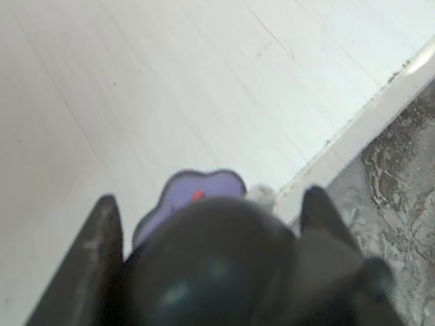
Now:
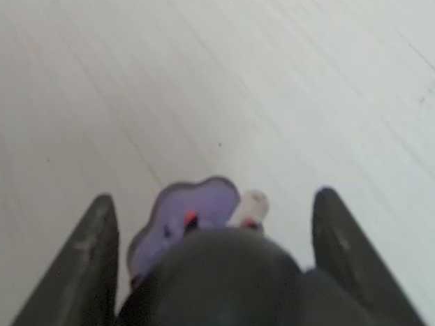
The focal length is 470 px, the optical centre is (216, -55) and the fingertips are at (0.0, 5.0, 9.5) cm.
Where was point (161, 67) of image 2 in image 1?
[80, 34]
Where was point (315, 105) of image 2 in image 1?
[185, 59]
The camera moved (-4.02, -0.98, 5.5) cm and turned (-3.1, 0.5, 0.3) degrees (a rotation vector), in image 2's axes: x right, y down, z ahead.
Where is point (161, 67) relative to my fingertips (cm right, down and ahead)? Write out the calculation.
In image 1: (80, 34)
Lens distortion: small
With the camera's turn undone = (80, 34) rotated by (3.1, -0.5, -0.3) degrees = (77, 9)
Parallax in x = 77 - 161 = -84 px
Pixels from centre = 77 - 216 = -139 px
Depth = (focal length * move right - pixels from centre * move ahead) / parallax = (470 * (-4.02) - (-139) * 5.5) / (-84) = (-1889.4 - (-764.5)) / (-84) = -1124.9 / (-84) = 13.4 cm
Right of the camera ~ -1.6 cm
Down from the camera ~ 3.3 cm
Offset = (right, down, depth) - fingertips = (-1.6, 3.3, 13.4) - (0.0, 5.0, 9.5) = (-1.6, -1.7, 3.9) cm
Would closing now pinch that exact spot? no
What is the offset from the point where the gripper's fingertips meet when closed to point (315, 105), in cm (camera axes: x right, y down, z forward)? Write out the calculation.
In image 1: (185, 59)
Lens distortion: small
With the camera's turn undone = (185, 59) rotated by (3.1, -0.5, -0.3) degrees = (182, 33)
Parallax in x = 182 - 315 = -133 px
Pixels from centre = 182 - 216 = -34 px
Depth = (focal length * move right - pixels from centre * move ahead) / parallax = (470 * (-4.02) - (-34) * 5.5) / (-133) = (-1889.4 - (-187)) / (-133) = -1702.4 / (-133) = 12.8 cm
Right of the camera ~ 2.7 cm
Down from the camera ~ 4.1 cm
Offset = (right, down, depth) - fingertips = (2.7, 4.1, 12.8) - (0.0, 5.0, 9.5) = (2.7, -0.9, 3.3) cm
Would closing now pinch that exact spot? no
